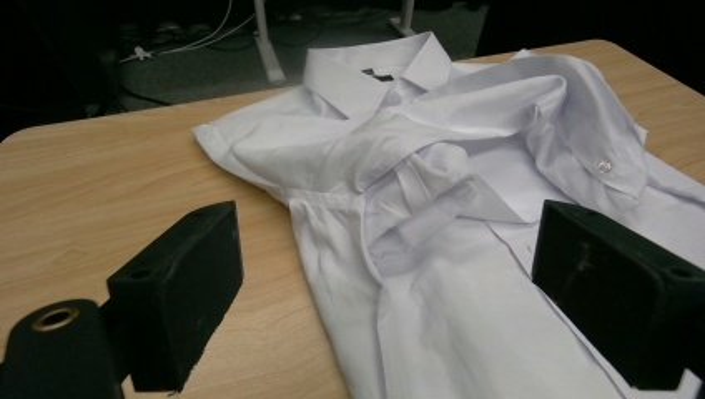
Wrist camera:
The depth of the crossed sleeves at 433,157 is 25 centimetres.
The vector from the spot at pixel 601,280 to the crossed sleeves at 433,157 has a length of 18 centimetres.
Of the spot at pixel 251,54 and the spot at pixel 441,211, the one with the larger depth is the spot at pixel 251,54.
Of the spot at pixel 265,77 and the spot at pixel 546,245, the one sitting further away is the spot at pixel 265,77.
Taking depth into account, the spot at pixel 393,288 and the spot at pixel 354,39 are 180 centimetres apart.
